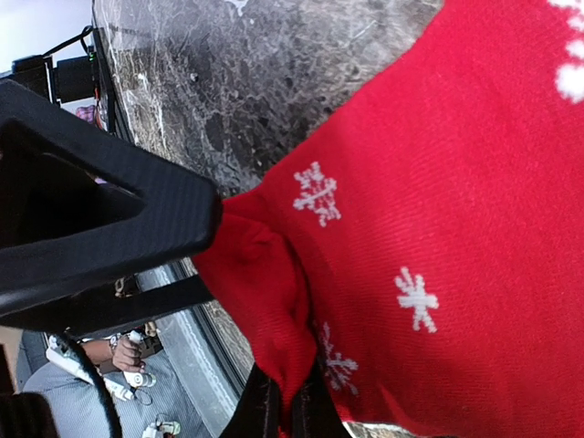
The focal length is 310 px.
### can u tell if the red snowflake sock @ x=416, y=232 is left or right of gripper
Right

